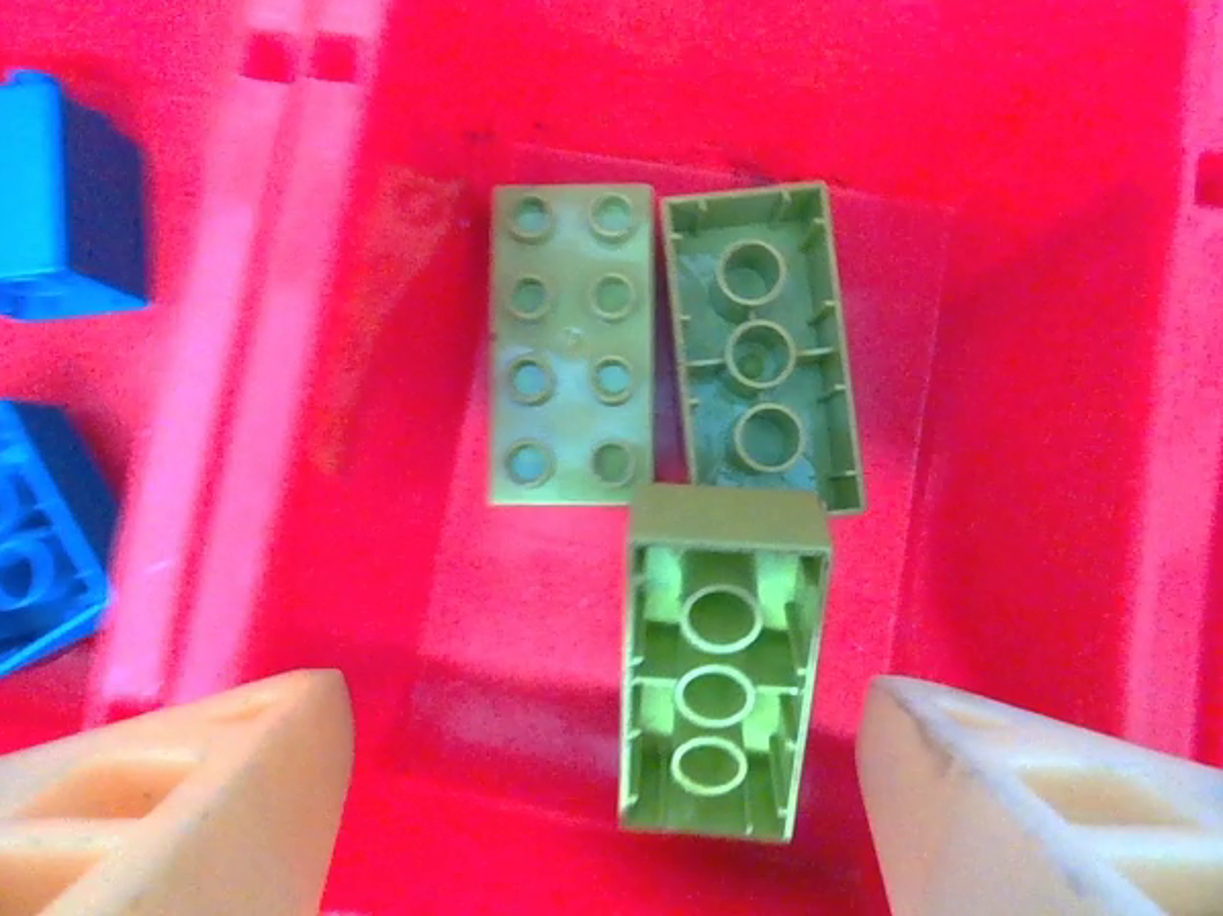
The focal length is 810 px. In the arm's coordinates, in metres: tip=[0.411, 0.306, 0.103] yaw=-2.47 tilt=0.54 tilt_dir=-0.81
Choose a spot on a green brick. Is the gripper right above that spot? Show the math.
Green brick: at (731, 563)
Where the gripper would land: (620, 641)
Gap right in the picture ≈ 0.018 m
Gap up in the picture ≈ 0.013 m
Picture right, in the arm's axes = (cos(yaw), sin(yaw)) = (cos(-2.47), sin(-2.47)) = (-0.783, -0.622)
Picture up, in the arm's axes = (-sin(yaw), cos(yaw)) = (0.622, -0.783)
Move = gap right * picture right + gap up * picture up = 0.018 * (-0.783, -0.622) + 0.013 * (0.622, -0.783) = (-0.006, -0.021) m
Goal = tip + move = (0.411, 0.306) + (-0.006, -0.021) = (0.405, 0.285) m
Distance to move = sqrt((-0.006)^2 + (-0.021)^2) = 0.022 m
Lined up (within 0.02 m)? 0.022 >= 0.02, so no
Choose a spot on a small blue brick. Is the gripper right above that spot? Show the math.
Small blue brick: at (31, 506)
Where the gripper would land: (620, 641)
Gap right in the picture ≈ -0.122 m
Gap up in the picture ≈ 0.020 m
Picture right, in the arm's axes = (cos(yaw), sin(yaw)) = (cos(-2.47), sin(-2.47)) = (-0.783, -0.622)
Picture up, in the arm's axes = (-sin(yaw), cos(yaw)) = (0.622, -0.783)
Move = gap right * picture right + gap up * picture up = -0.122 * (-0.783, -0.622) + 0.020 * (0.622, -0.783) = (0.108, 0.060) m
Goal = tip + move = (0.411, 0.306) + (0.108, 0.060) = (0.519, 0.366) m
Distance to move = sqrt(0.108^2 + 0.060^2) = 0.124 m
Lined up (within 0.02 m)? 0.124 >= 0.02, so no
